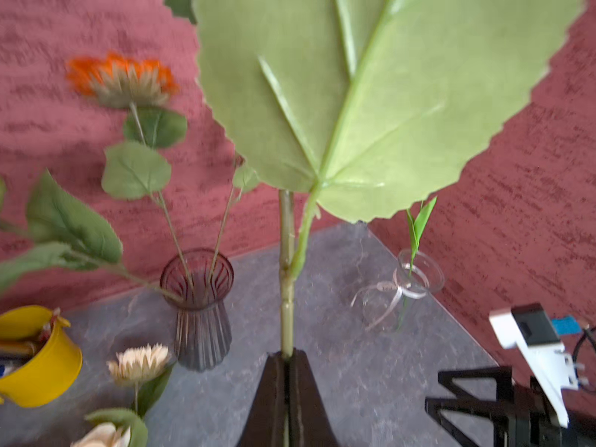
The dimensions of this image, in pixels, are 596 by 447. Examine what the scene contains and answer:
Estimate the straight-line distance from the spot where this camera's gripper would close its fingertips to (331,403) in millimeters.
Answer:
464

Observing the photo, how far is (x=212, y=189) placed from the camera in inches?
19.62

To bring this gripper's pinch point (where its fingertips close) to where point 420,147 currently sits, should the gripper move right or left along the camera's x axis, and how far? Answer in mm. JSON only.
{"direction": "right", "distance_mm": 41}

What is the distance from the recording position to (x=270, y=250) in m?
0.691

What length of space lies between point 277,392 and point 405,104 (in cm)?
8.3

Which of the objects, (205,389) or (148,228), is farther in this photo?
(148,228)

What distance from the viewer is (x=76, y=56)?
0.894 ft

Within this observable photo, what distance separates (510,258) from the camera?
1.959 ft

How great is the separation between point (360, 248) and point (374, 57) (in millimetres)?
743

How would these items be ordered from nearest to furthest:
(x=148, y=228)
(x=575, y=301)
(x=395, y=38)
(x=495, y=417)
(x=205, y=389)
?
(x=395, y=38), (x=495, y=417), (x=205, y=389), (x=148, y=228), (x=575, y=301)

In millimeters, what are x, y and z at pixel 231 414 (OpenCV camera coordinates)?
(-114, 302, 423)

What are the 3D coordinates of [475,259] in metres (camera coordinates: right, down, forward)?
(0.448, 0.084, 0.658)

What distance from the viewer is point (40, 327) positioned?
0.367 m

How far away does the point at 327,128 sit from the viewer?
7.2 cm

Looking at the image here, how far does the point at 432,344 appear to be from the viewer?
608mm

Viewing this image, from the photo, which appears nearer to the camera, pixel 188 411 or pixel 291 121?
pixel 291 121

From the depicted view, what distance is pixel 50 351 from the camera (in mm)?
340

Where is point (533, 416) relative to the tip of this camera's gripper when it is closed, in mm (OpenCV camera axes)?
(216, 113, 142)

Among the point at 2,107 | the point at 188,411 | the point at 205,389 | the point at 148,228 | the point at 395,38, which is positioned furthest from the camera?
the point at 148,228

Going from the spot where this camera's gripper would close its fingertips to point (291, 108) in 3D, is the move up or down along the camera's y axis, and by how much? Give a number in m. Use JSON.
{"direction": "up", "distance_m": 0.079}

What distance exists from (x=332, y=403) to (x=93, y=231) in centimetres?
46.9

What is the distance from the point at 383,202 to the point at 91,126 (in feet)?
1.309

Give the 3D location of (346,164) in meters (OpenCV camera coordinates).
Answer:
(0.015, -0.018, 0.081)

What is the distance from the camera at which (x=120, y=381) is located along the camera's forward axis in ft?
1.235

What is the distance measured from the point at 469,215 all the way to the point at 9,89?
0.847 meters

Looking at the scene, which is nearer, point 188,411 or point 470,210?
point 188,411
